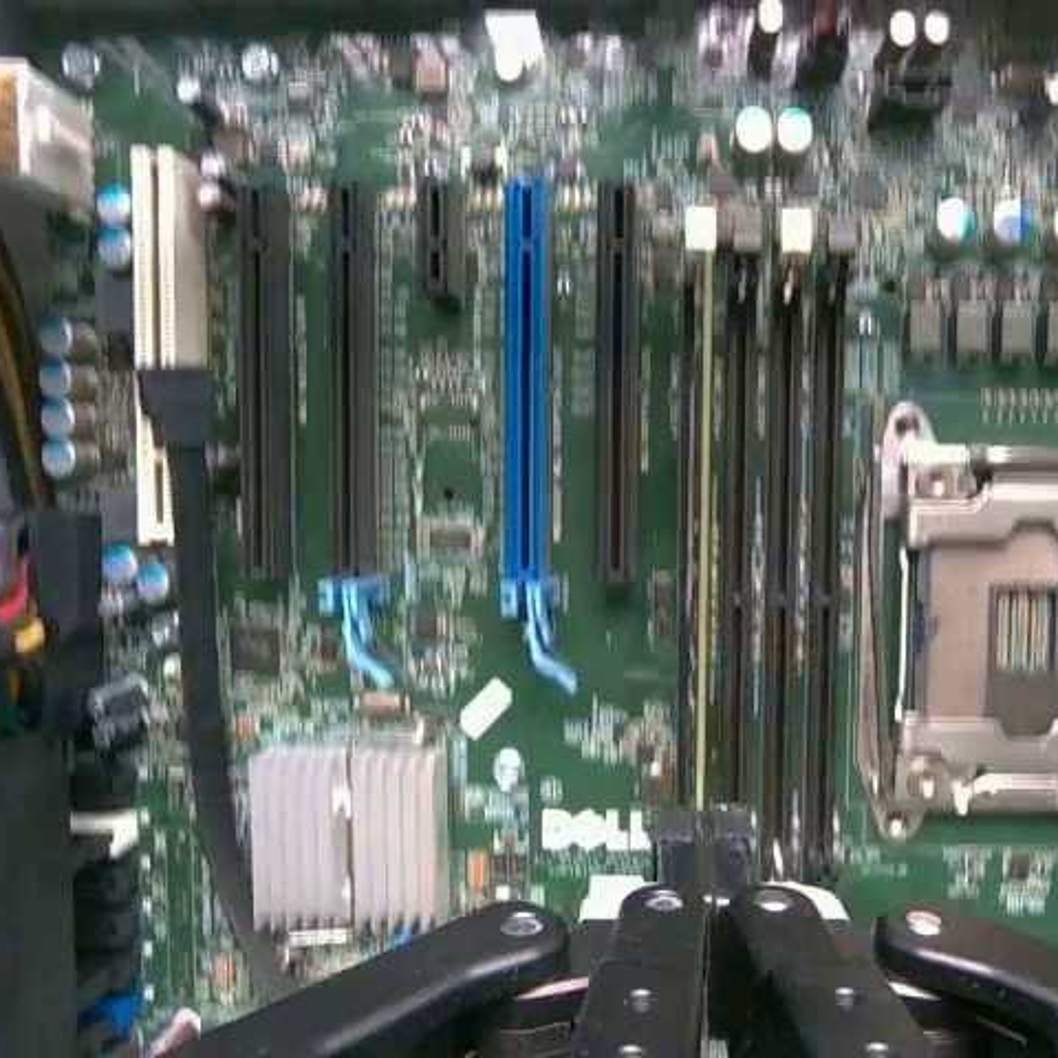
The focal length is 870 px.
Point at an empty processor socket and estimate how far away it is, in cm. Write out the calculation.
Pixel: (1026, 618)
Edge pixels: (1021, 811), (1024, 449)
Size in pixels = √((1024 − 1021)² + (811 − 449)²) = 362 px
Real size ≈ 8.4 cm
Distance = focal length × real size / size in pixels = 870 × 8.4 / 362 = 20.2 cm
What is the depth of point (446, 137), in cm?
20.1
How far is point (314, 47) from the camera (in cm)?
20.0
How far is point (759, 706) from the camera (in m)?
0.203
